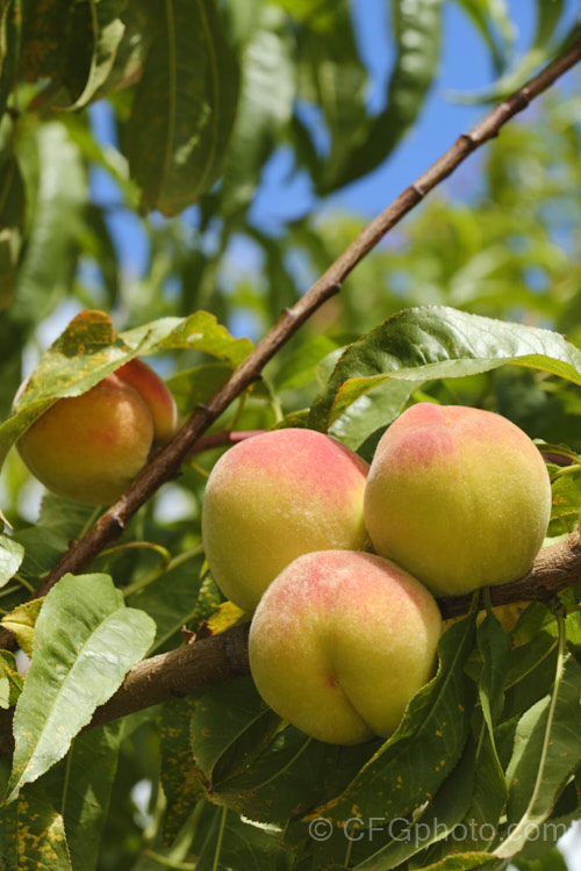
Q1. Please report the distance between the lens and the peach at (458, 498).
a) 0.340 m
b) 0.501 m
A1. b

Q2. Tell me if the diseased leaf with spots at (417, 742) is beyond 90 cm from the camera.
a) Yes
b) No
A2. b

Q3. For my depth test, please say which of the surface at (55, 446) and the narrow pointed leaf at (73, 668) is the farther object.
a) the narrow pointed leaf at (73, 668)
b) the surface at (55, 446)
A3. b

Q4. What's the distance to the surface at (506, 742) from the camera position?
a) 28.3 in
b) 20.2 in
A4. b

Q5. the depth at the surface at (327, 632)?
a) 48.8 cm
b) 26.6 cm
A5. a

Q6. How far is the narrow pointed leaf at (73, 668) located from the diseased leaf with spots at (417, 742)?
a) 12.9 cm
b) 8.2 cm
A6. a

